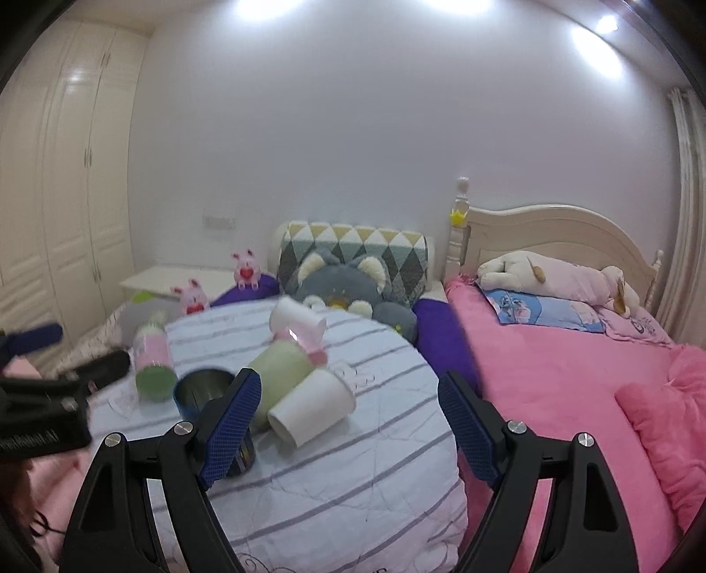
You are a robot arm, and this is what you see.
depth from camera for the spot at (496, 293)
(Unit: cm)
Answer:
101.8
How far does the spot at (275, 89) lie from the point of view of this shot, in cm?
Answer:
106.1
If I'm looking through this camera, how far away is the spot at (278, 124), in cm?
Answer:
114.4
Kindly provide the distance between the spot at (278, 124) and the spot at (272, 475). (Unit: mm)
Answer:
1443
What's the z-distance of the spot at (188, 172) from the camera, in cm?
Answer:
132.0
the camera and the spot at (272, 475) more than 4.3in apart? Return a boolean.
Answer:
True
